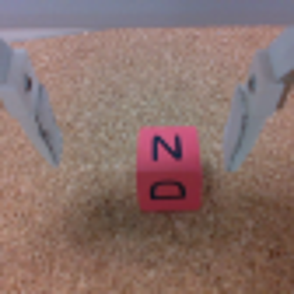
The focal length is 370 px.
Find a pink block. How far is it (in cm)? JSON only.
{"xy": [169, 166], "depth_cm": 19.5}
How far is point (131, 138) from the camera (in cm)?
26.2
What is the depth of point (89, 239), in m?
0.204
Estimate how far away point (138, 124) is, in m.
0.273
